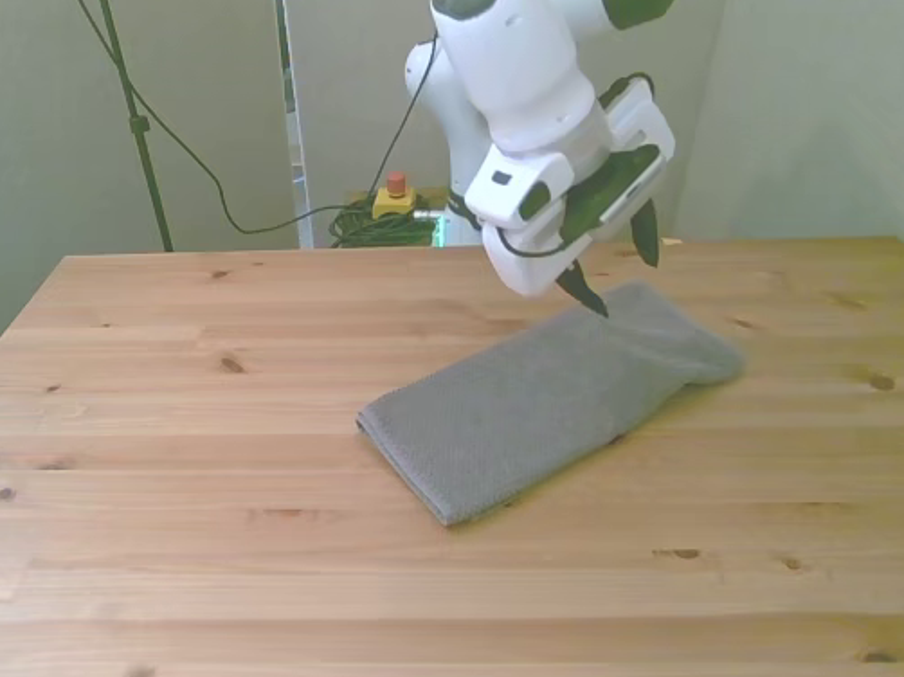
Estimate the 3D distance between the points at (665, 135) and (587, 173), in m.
0.10
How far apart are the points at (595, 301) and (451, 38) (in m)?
0.29
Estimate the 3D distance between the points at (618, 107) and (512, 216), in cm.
14.6
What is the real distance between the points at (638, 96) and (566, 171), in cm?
11.2
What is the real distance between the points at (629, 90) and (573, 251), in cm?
14.2
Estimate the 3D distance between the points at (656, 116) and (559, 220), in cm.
12.3
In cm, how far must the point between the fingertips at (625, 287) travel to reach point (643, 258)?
3.3
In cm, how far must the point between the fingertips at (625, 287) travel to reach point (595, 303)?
5.1
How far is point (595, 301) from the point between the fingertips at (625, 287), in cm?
5.1
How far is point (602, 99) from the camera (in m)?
0.59
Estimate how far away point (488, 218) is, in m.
0.57
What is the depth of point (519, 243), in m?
0.57
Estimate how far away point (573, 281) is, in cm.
64.1
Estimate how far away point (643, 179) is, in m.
0.62
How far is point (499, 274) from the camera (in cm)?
61.6
